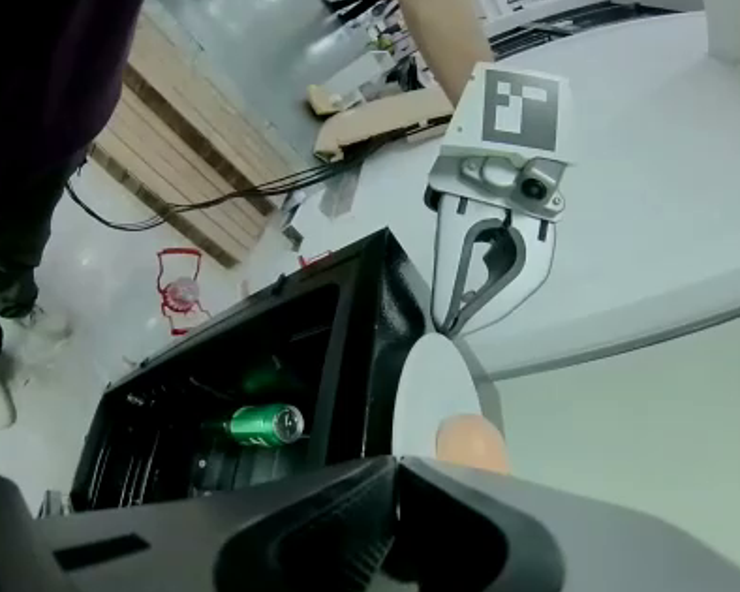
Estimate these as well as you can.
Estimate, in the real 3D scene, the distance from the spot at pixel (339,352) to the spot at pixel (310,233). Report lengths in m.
The straight-line distance between the spot at pixel (339,352) and the spot at pixel (310,233) is 1.585 metres.
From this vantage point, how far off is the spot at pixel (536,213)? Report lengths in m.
The scene depth at the spot at pixel (536,213) is 0.179 metres.
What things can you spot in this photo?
Gripper jaws, a black bin, a green can, an egg-like object on a white oval piece, a square black-and-white marker, cables, a red-framed object
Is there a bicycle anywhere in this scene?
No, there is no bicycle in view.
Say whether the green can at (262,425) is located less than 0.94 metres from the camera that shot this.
Yes.
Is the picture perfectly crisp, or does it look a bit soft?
It looks a bit soft, with the background especially lacking fine detail.
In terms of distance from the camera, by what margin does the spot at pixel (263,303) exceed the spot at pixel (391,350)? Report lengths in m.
The range offset of the spot at pixel (263,303) beyond the spot at pixel (391,350) is 0.101 metres.
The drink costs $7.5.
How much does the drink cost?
The drink costs $7.5.
